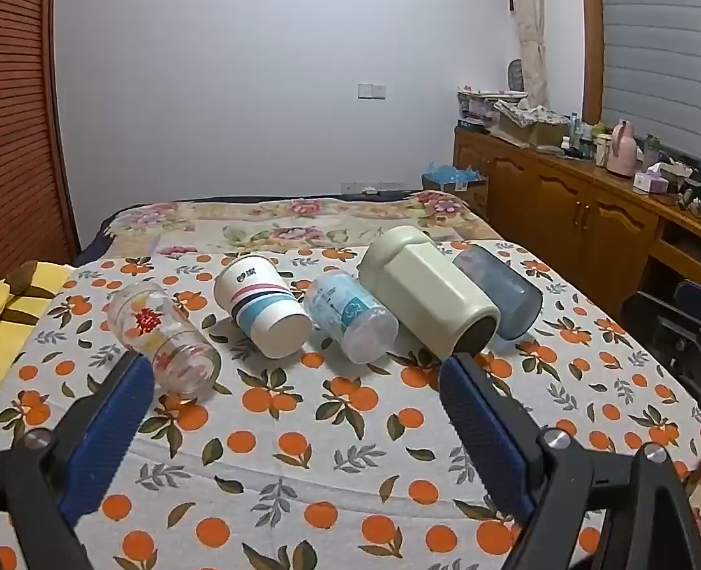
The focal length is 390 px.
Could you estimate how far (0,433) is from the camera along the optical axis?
0.205m

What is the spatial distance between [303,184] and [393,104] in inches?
29.77

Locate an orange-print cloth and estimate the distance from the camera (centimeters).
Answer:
(301,463), 25.5 centimeters

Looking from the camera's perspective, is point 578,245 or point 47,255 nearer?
point 47,255

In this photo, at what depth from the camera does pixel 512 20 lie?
2115mm

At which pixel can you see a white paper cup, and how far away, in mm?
(261, 313), 327 mm

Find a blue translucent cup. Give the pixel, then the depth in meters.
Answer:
[501,292], 0.381 meters

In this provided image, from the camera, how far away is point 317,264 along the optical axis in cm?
51.5

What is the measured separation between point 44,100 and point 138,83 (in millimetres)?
1043

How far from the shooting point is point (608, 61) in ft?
5.055

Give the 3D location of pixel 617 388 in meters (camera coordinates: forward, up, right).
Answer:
(0.326, -0.111, 0.278)

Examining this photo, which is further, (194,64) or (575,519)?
(194,64)

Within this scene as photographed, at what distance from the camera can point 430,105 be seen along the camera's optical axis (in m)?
2.288

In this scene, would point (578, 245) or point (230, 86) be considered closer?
point (578, 245)

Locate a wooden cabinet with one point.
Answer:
(582, 198)

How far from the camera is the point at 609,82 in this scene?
1.591 meters

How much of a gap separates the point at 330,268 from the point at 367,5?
6.905 feet

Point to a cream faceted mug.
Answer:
[429, 300]

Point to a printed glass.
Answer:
(167,339)

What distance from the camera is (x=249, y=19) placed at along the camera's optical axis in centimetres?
174.4

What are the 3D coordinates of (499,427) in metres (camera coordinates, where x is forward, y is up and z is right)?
(0.082, -0.033, 0.035)

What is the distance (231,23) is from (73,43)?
952 mm

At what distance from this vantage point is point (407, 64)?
6.943 feet
